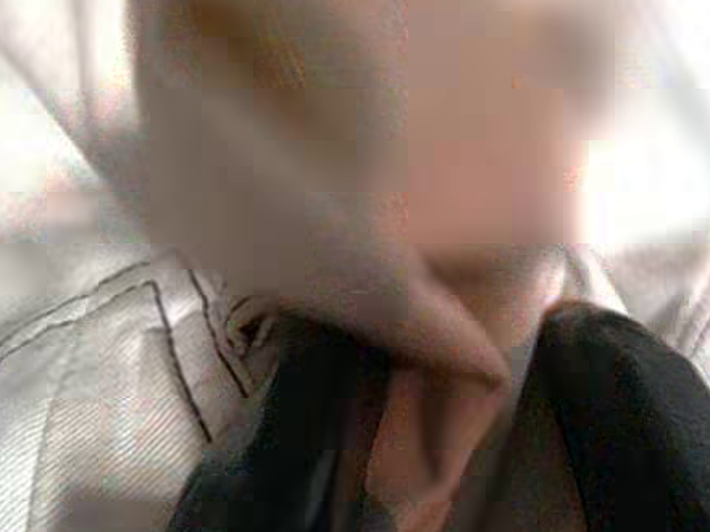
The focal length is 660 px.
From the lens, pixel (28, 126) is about 4 inches away.
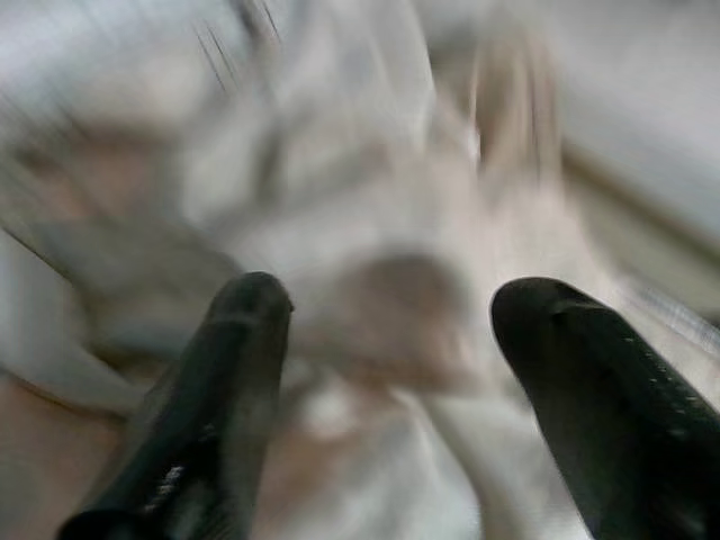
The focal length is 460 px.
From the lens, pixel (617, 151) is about 9 inches away.
